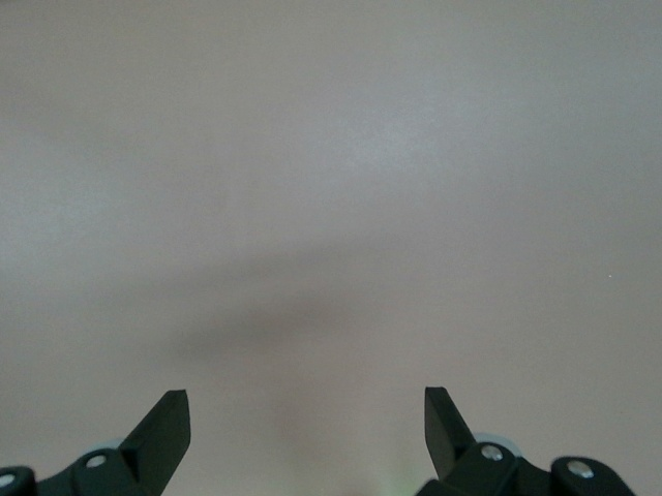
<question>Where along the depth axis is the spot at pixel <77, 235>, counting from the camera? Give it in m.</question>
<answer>0.640</answer>
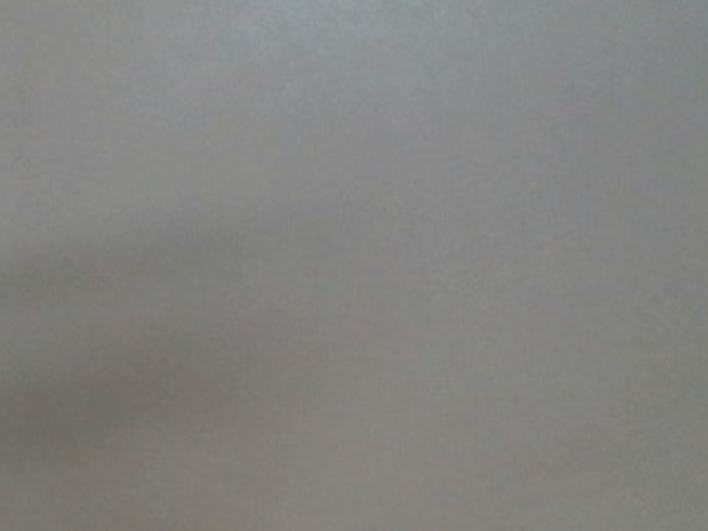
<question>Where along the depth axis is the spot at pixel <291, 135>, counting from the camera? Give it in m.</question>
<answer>0.624</answer>
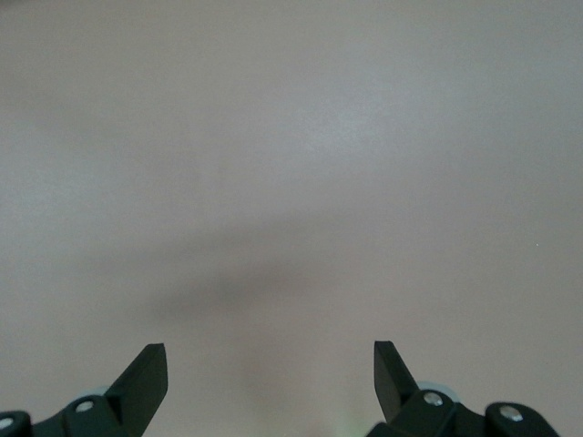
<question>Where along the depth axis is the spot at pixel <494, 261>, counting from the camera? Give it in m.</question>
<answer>0.631</answer>
